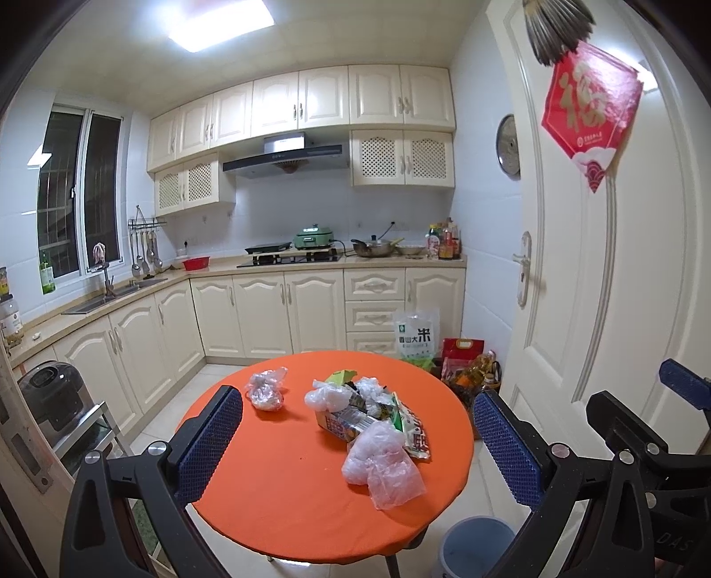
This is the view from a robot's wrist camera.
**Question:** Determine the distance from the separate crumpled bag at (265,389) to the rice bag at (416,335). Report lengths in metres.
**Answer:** 1.47m.

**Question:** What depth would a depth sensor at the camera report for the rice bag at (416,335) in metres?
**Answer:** 1.90m.

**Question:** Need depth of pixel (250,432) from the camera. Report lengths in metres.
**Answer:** 0.49m.

